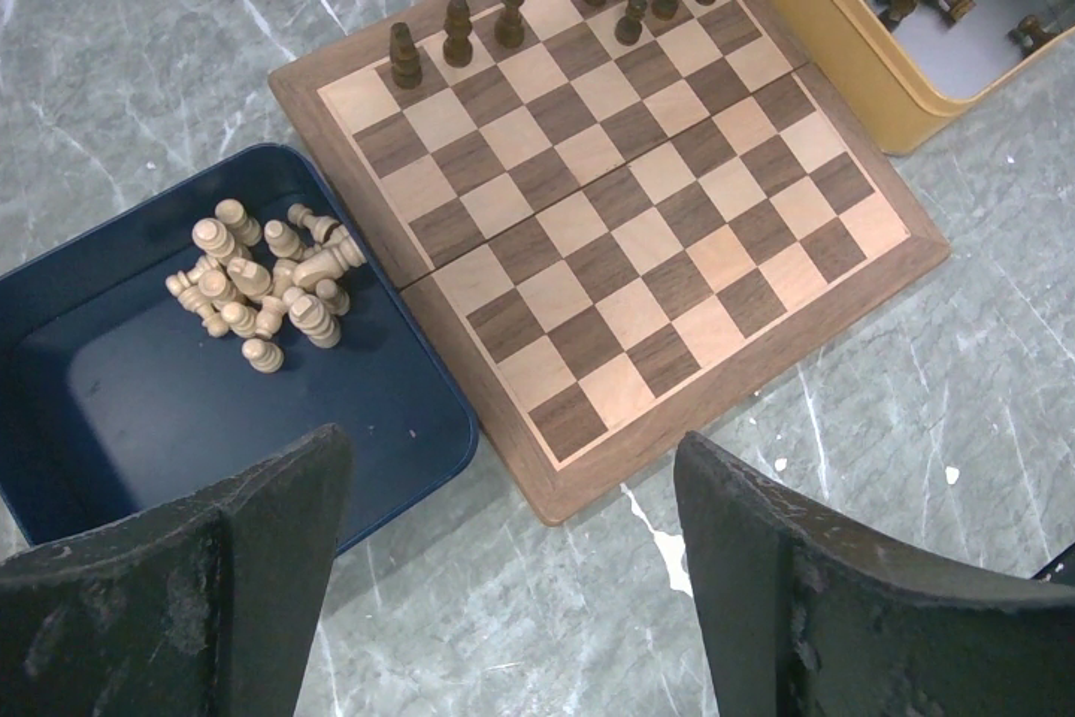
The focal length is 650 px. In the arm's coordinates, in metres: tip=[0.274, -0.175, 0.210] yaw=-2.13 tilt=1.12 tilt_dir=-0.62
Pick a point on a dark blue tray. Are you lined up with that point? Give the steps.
Dark blue tray: pixel (118, 410)
Spot straight below the gripper: (482, 479)
Error right in the image ~ -0.189 m
Error up in the image ~ 0.032 m
Image right, in the arm's axes = (cos(yaw), sin(yaw)) = (cos(-2.13), sin(-2.13)) = (-0.531, -0.848)
Image up, in the arm's axes = (-sin(yaw), cos(yaw)) = (0.848, -0.531)
Move = error right * image right + error up * image up = -0.189 * (-0.531, -0.848) + 0.032 * (0.848, -0.531) = (0.127, 0.143) m
Goal = tip + move = (0.274, -0.175) + (0.127, 0.143) = (0.401, -0.032) m
Distance to move = sqrt(0.127**2 + 0.143**2) = 0.191 m
Lined up (within 0.02 m)? 0.191 >= 0.02, so no
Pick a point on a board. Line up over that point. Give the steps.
Board: pixel (638, 215)
Spot straight below the gripper: (482, 479)
Error right in the image ~ 0.082 m
Error up in the image ~ 0.143 m
Image right, in the arm's axes = (cos(yaw), sin(yaw)) = (cos(-2.13), sin(-2.13)) = (-0.531, -0.848)
Image up, in the arm's axes = (-sin(yaw), cos(yaw)) = (0.848, -0.531)
Move = error right * image right + error up * image up = 0.082 * (-0.531, -0.848) + 0.143 * (0.848, -0.531) = (0.078, -0.145) m
Goal = tip + move = (0.274, -0.175) + (0.078, -0.145) = (0.352, -0.320) m
Distance to move = sqrt(0.078**2 + (-0.145)**2) = 0.165 m
Already lined up (within 0.02 m)? 0.165 >= 0.02, so no
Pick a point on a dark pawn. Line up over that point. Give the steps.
Dark pawn: pixel (405, 59)
Spot straight below the gripper: (482, 479)
Error right in the image ~ -0.048 m
Error up in the image ~ 0.210 m
Image right, in the arm's axes = (cos(yaw), sin(yaw)) = (cos(-2.13), sin(-2.13)) = (-0.531, -0.848)
Image up, in the arm's axes = (-sin(yaw), cos(yaw)) = (0.848, -0.531)
Move = error right * image right + error up * image up = -0.048 * (-0.531, -0.848) + 0.210 * (0.848, -0.531) = (0.204, -0.071) m
Goal = tip + move = (0.274, -0.175) + (0.204, -0.071) = (0.478, -0.246) m
Distance to move = sqrt(0.204**2 + (-0.071)**2) = 0.216 m
Already lined up (within 0.02 m)? 0.216 >= 0.02, so no
